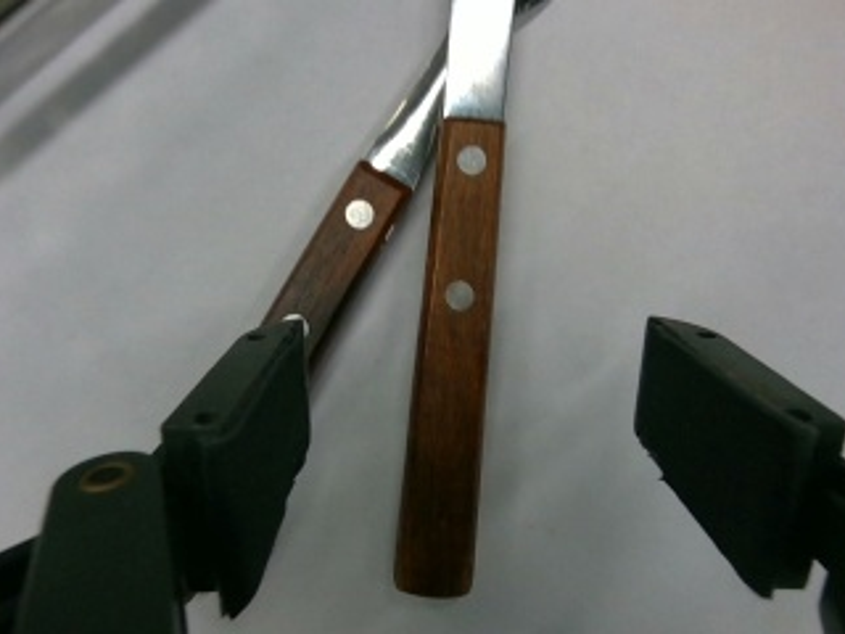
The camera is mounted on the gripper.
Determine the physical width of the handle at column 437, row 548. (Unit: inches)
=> 0.5 inches
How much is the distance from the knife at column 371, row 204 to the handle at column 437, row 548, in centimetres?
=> 7.1 centimetres
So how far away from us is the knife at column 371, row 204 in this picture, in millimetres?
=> 117 millimetres
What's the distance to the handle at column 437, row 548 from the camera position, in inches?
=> 4.5 inches
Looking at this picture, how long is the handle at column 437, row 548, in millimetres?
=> 96 millimetres
